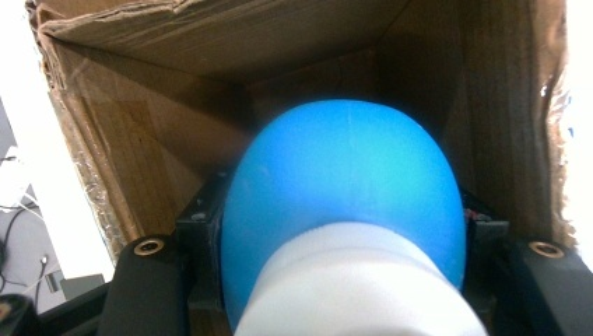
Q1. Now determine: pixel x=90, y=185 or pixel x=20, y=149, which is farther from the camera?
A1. Of the two, pixel x=90, y=185 and pixel x=20, y=149, the farther is pixel x=20, y=149.

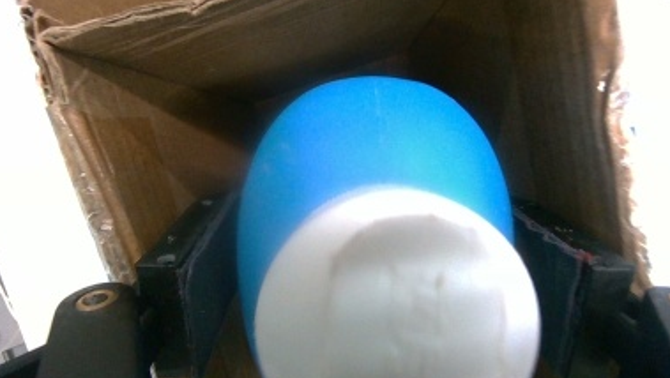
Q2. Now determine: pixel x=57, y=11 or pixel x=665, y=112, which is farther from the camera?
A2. Of the two, pixel x=57, y=11 and pixel x=665, y=112, the farther is pixel x=665, y=112.

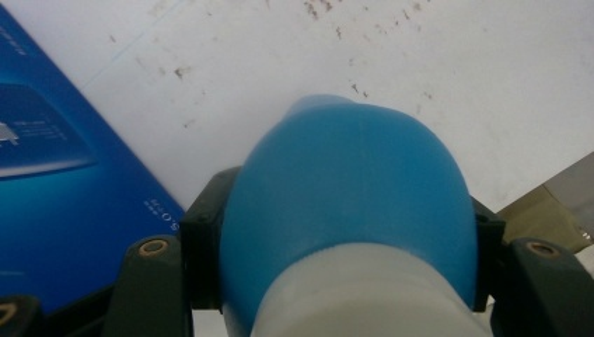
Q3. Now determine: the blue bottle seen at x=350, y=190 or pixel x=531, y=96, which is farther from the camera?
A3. Of the two, the blue bottle seen at x=350, y=190 and pixel x=531, y=96, the farther is pixel x=531, y=96.

